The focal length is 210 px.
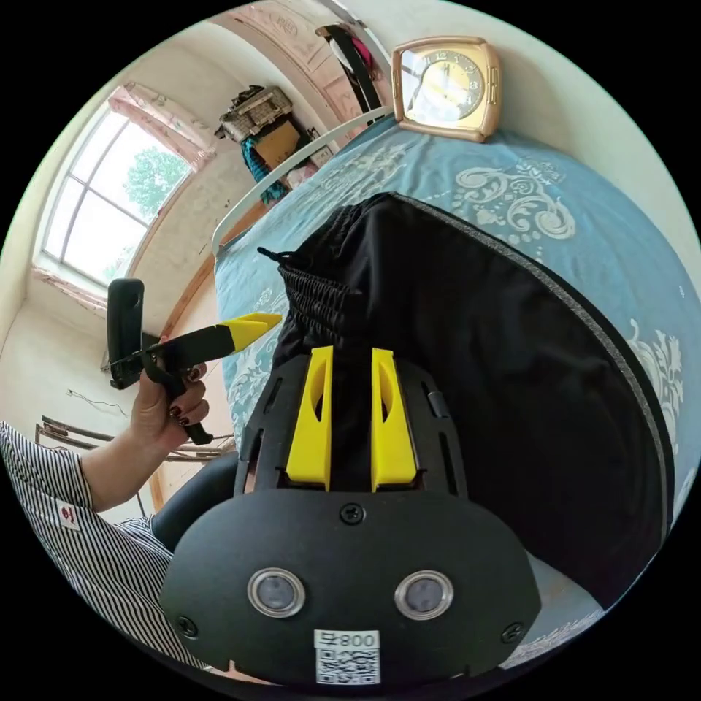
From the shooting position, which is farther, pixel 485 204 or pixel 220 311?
pixel 220 311

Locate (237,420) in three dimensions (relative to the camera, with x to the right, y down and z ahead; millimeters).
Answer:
(-183, 97, 285)

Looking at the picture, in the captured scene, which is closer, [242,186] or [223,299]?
[223,299]

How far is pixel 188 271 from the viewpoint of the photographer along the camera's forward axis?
2111 mm

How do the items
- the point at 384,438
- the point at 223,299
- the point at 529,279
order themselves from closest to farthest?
the point at 384,438 < the point at 529,279 < the point at 223,299

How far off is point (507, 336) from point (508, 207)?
22.1 cm

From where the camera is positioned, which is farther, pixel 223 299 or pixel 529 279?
pixel 223 299

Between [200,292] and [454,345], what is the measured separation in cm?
318.9

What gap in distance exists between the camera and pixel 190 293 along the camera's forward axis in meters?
2.357

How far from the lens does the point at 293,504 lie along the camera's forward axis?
46 mm

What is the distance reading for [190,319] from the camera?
2.236 meters

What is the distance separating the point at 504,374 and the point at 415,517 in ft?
0.552

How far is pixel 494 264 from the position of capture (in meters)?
0.180

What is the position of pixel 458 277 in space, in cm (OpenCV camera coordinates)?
(11.2, -8.7, 19.5)

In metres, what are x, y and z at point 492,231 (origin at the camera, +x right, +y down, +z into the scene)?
(0.186, -0.169, 0.207)

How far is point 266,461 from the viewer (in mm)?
61

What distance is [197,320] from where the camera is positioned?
6.914 feet

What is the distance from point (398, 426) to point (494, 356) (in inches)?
5.86

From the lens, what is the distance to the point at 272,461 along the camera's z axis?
0.062 meters

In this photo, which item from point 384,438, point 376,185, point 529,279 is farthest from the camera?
point 376,185

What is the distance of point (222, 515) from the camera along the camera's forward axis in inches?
1.58

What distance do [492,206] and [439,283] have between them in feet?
0.608
